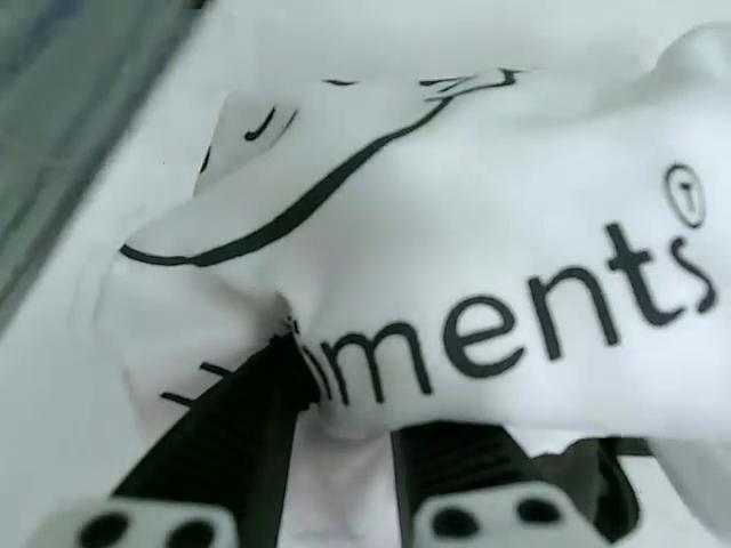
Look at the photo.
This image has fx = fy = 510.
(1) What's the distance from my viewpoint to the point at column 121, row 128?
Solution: 335 millimeters
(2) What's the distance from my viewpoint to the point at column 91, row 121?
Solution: 343 millimeters
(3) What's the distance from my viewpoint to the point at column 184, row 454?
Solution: 95 millimeters
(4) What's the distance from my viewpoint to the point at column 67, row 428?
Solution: 304 millimeters
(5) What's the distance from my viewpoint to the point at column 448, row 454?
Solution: 98 millimeters
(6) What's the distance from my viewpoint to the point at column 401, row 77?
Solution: 293 millimeters
